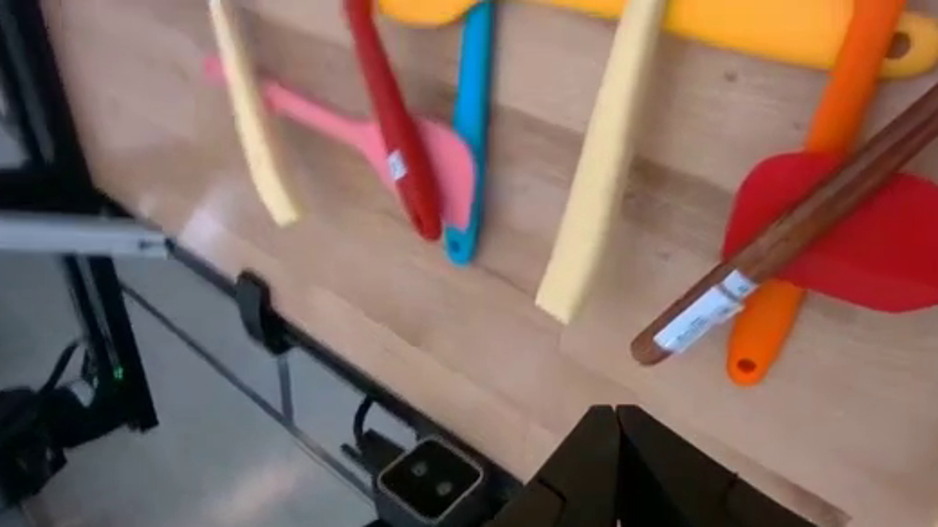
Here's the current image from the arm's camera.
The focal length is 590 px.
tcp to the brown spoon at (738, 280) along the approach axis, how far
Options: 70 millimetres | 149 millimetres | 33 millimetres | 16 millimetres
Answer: 70 millimetres
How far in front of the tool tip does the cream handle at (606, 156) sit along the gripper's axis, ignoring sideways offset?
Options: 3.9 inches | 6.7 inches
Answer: 3.9 inches
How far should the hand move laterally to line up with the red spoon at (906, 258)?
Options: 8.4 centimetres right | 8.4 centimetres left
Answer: 8.4 centimetres right
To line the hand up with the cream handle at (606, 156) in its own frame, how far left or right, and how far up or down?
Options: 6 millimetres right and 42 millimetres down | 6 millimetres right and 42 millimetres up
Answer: 6 millimetres right and 42 millimetres up
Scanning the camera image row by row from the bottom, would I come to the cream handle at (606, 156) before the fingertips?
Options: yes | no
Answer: no
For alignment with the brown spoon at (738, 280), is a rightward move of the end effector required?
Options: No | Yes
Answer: Yes
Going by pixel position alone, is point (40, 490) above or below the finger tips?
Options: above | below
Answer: below
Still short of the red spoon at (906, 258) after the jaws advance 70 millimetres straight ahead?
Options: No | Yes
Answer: No
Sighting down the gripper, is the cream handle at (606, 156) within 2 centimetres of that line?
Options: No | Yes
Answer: No
